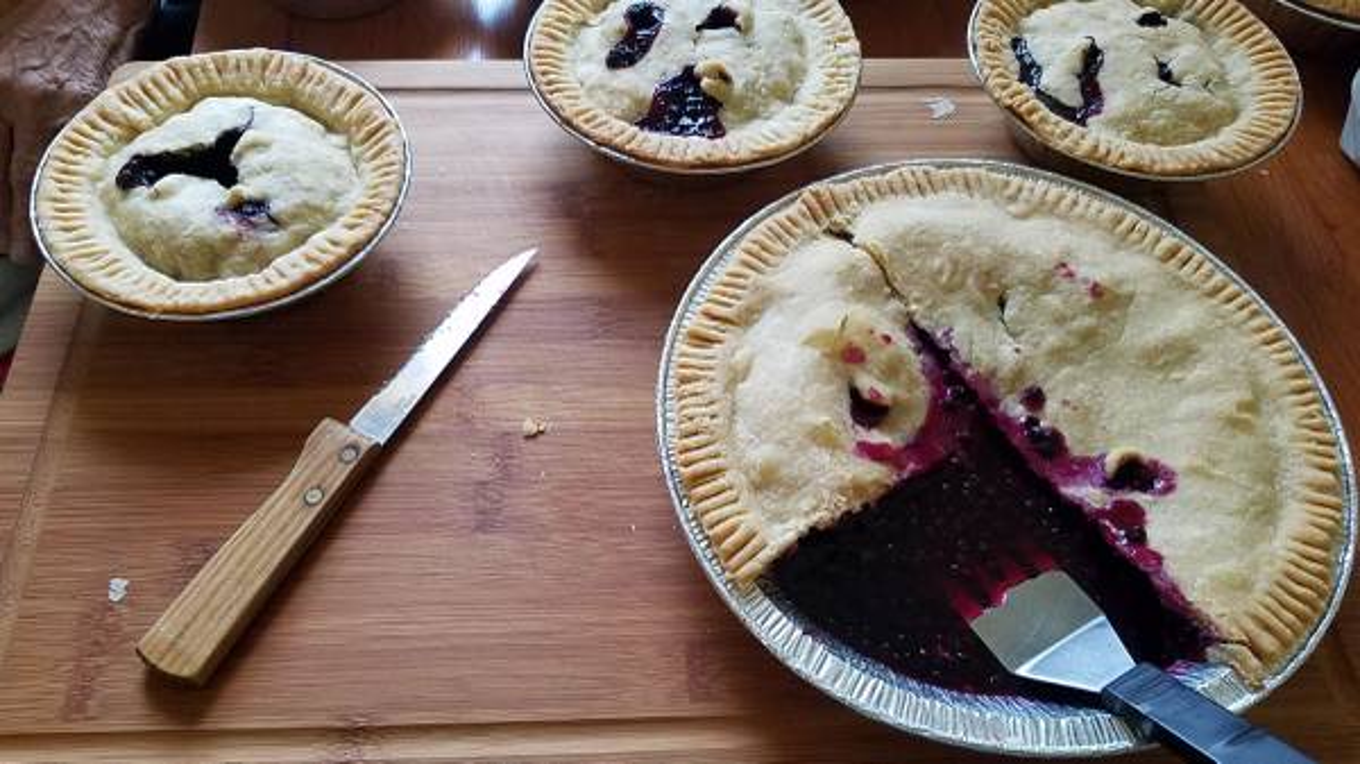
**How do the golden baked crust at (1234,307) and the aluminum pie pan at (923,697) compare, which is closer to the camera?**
the aluminum pie pan

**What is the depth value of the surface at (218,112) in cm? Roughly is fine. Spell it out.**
sixty-five centimetres

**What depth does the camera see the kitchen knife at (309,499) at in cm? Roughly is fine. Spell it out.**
fifty-seven centimetres

